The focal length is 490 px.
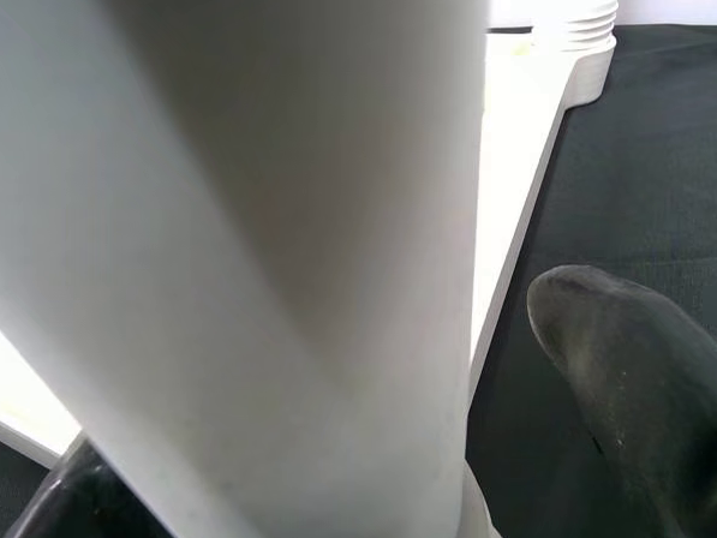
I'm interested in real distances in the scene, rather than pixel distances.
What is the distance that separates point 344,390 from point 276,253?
23 millimetres

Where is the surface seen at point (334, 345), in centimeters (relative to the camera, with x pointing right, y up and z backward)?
(-0.3, -0.9, -5.6)

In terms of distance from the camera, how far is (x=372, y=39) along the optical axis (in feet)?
0.17

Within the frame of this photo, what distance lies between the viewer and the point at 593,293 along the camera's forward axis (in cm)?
8.2

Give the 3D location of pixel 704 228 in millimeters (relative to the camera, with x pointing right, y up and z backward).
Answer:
(170, 20, -238)

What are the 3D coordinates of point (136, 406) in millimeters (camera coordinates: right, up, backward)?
(-26, -16, -57)

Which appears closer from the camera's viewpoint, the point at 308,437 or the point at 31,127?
the point at 31,127

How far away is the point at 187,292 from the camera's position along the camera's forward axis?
0.05 meters

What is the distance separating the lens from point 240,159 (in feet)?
0.14

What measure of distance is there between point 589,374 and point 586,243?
18.0 cm

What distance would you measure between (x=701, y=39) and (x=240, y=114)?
0.50 m

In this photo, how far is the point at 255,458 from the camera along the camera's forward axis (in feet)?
0.23

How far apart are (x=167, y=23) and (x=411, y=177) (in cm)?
4.3

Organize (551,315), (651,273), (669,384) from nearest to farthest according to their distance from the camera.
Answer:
1. (669,384)
2. (551,315)
3. (651,273)

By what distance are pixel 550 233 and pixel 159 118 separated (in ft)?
0.76

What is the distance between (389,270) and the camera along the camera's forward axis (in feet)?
0.20

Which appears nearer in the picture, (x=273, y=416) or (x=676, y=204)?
(x=273, y=416)

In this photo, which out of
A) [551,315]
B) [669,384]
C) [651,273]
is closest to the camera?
[669,384]

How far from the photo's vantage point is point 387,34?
0.189 ft

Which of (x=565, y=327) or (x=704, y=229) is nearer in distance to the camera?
(x=565, y=327)

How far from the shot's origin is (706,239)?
0.23 metres

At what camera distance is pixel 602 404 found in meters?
0.07
